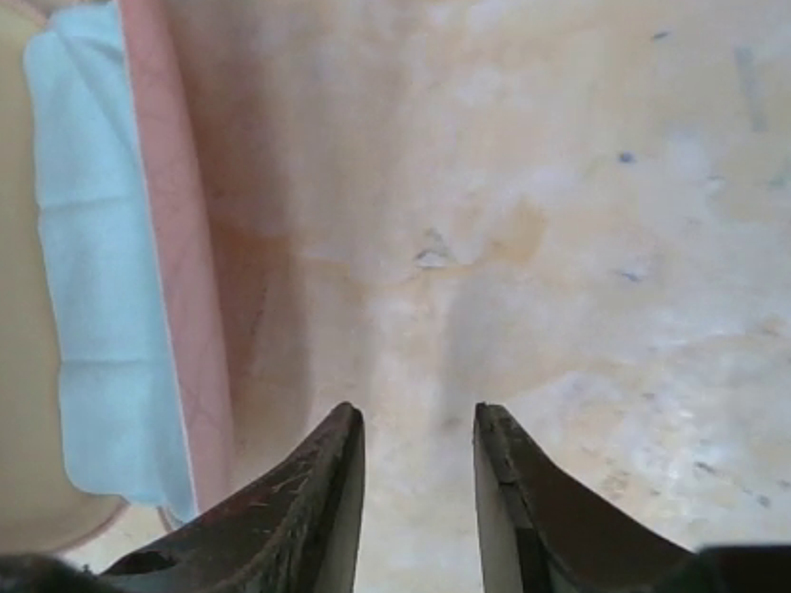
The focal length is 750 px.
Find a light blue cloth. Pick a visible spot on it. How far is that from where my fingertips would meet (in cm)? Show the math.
Where the fingertips would meet: at (422, 417), depth ≈ 14.9 cm
Light blue cloth: at (122, 419), depth ≈ 22.2 cm
Ahead = object depth − fingertip depth = 22.2 − 14.9 = 7.3 cm
Right of the fingertips ≈ -9.1 cm
Down from the fingertips ≈ 1.1 cm
Straight-line distance = √(ahead² + right² + down²) = √(7.3² + (-9.1)² + 1.1²) = 11.7 cm
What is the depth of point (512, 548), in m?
0.08
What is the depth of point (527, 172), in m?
0.22
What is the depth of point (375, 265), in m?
0.23
